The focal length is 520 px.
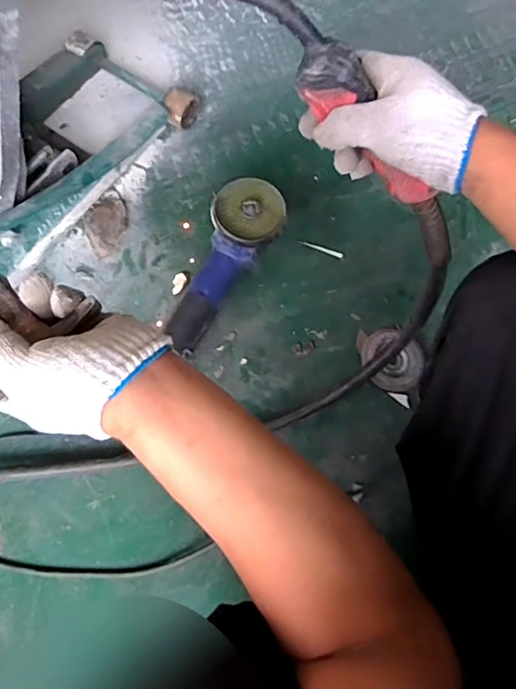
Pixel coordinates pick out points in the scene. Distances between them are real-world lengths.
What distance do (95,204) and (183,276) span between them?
196 millimetres

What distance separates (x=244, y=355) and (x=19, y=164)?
411 millimetres

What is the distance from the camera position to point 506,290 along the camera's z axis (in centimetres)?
40.2

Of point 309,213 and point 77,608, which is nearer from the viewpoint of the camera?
point 77,608

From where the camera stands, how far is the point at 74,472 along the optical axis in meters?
0.71

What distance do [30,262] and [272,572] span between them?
0.64 metres

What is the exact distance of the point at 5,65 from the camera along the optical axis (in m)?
0.56

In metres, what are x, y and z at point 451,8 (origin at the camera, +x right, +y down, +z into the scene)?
(0.394, -0.685, 0.998)

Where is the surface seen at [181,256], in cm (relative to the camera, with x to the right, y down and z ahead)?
(-12.5, -14.4, 82.3)

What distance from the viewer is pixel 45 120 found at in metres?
0.85

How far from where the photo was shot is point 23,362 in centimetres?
32.2

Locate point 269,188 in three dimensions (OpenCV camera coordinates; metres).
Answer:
(0.017, -0.234, 0.753)

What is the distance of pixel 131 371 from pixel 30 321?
9.5cm

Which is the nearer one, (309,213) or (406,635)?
(406,635)

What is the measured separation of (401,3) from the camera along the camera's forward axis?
3.273 ft

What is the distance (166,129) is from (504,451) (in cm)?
74.0

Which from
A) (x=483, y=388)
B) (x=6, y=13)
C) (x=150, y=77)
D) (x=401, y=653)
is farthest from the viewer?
(x=150, y=77)

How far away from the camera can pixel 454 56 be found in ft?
3.20

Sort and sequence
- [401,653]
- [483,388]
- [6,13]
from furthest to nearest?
[6,13] → [483,388] → [401,653]

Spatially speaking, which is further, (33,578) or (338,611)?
(33,578)

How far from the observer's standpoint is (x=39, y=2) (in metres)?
0.85

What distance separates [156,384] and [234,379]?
450mm

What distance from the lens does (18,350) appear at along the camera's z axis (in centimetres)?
32.9
